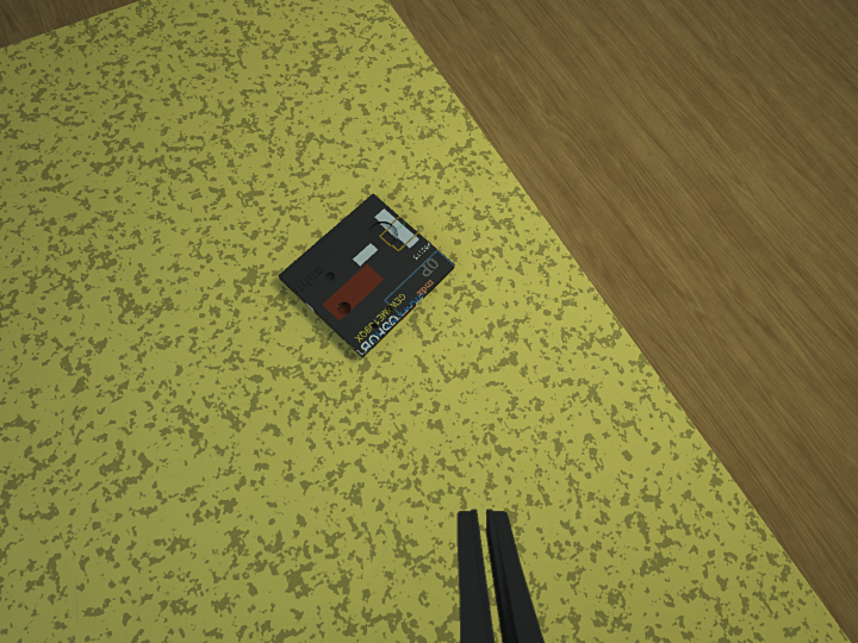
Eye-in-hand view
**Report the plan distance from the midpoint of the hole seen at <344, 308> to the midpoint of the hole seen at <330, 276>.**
3 centimeters

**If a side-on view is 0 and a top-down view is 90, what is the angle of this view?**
71°

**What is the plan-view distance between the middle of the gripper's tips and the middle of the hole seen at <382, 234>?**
21 centimeters

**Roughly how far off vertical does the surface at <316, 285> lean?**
90°

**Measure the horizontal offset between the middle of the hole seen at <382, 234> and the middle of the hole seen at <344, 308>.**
7 centimeters

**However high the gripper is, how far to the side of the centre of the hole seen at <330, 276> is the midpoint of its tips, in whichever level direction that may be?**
18 centimeters

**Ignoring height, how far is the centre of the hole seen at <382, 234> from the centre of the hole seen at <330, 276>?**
6 centimeters

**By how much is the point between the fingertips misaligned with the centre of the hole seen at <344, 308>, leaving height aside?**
15 centimeters

